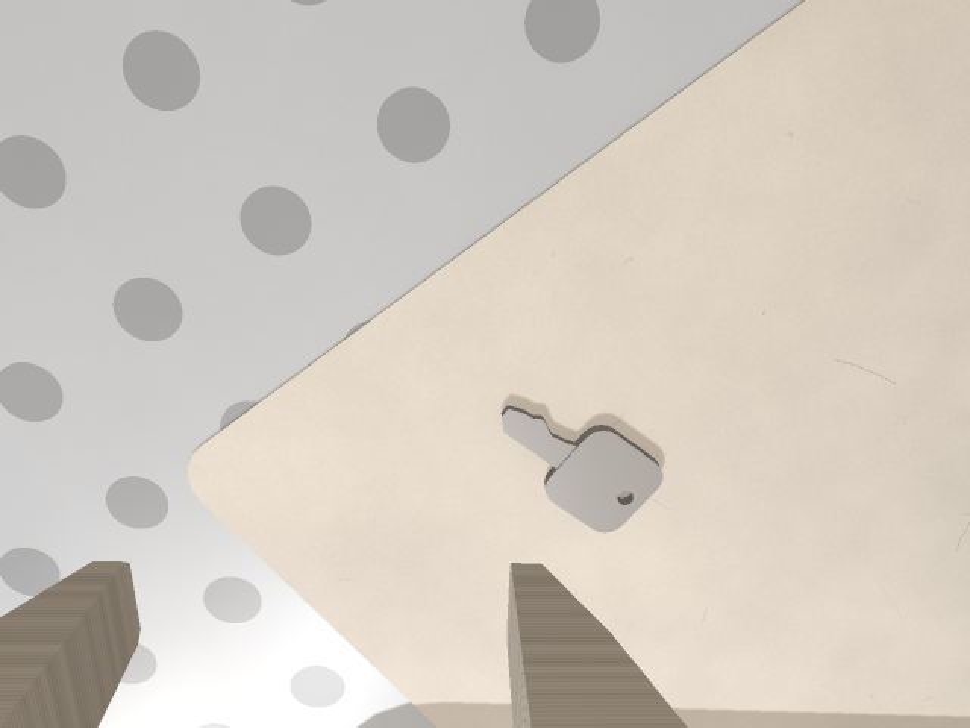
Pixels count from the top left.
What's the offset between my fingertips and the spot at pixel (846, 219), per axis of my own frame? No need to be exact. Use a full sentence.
From the current fingertip position, the spot at pixel (846, 219) is reached by moving 4 inches to the right, 1 inch up and 4 inches forward.
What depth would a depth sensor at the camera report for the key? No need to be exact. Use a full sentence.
Along the camera's viewing axis, the key is 8 inches out.
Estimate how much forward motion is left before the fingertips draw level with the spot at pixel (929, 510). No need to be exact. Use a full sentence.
Depth-wise, along the approach, the spot at pixel (929, 510) lies in front of the fingers by 4 inches.
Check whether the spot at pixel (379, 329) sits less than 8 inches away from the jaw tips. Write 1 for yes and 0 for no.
1
